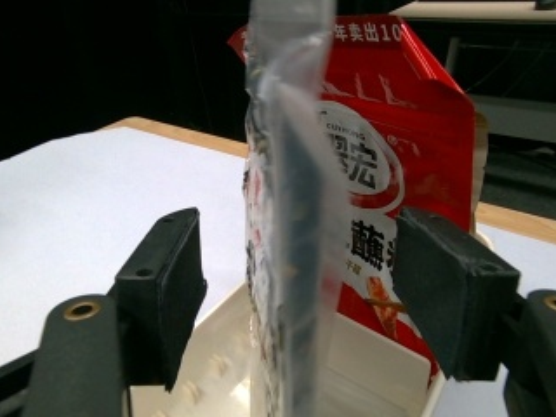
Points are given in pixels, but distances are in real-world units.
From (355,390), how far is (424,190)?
0.156m

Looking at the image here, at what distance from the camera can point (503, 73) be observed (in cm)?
172.2

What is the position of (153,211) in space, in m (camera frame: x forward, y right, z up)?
(0.458, -0.152, -0.003)

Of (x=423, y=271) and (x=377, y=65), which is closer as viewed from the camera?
(x=423, y=271)

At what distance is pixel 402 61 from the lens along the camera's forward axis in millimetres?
141

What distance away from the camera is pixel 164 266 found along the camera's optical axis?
0.071m

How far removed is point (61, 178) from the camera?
538mm

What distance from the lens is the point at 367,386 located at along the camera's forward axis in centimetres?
24.6

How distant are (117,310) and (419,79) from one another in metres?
0.127

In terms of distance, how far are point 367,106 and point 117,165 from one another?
0.490m

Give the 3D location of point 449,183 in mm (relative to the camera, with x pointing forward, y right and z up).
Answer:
(151, 68, 10)

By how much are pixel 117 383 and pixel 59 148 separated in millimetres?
682

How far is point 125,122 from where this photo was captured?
2.483 feet

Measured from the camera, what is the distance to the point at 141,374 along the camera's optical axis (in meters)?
0.070

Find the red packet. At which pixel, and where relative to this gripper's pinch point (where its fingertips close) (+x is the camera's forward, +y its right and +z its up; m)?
(410,131), offset (0.039, 0.047, 0.037)

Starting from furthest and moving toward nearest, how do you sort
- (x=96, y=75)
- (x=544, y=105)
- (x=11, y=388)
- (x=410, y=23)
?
1. (x=544, y=105)
2. (x=96, y=75)
3. (x=410, y=23)
4. (x=11, y=388)

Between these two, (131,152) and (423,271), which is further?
(131,152)

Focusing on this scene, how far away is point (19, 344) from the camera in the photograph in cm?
30.3
